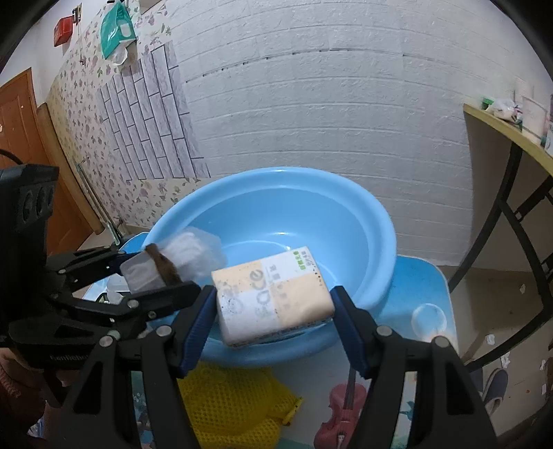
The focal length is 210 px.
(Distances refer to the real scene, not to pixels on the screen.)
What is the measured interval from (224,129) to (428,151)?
0.651 metres

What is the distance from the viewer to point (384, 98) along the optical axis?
42.2 cm

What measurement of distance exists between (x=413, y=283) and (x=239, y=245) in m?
0.245

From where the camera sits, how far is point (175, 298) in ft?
0.381

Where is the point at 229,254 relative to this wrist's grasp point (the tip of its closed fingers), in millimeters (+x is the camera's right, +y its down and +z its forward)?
(-64, -7, 167)

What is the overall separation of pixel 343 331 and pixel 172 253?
127 mm

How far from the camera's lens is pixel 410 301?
0.202 m

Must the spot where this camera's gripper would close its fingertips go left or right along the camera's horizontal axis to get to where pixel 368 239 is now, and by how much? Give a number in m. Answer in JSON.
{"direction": "right", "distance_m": 0.088}

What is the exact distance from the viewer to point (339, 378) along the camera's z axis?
0.158 meters

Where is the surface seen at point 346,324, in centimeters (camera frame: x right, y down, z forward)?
(3.3, 4.2, 8.8)

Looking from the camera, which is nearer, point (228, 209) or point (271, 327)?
point (271, 327)

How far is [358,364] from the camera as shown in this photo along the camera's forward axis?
67mm

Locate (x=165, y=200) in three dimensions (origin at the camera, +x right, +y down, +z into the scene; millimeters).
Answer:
(-575, -174, 1009)

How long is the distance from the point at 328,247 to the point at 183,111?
71.0cm

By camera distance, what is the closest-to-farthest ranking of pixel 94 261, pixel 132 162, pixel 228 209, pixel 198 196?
1. pixel 94 261
2. pixel 198 196
3. pixel 228 209
4. pixel 132 162

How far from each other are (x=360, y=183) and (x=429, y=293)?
1.610 ft

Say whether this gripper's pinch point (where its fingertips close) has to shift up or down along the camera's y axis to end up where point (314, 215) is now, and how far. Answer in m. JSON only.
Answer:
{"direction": "up", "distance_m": 0.059}

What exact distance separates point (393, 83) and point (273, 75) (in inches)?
13.01

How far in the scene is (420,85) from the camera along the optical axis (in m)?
0.352

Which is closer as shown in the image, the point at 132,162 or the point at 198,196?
the point at 198,196

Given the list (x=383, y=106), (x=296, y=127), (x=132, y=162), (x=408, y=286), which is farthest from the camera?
(x=132, y=162)

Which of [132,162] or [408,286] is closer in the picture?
[408,286]

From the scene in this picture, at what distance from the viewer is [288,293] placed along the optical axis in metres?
0.110

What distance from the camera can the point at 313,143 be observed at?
59.0 cm

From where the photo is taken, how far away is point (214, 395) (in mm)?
106

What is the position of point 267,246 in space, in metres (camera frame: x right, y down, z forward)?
(-0.010, 0.020, 0.303)

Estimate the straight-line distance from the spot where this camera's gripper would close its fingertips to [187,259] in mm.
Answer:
68
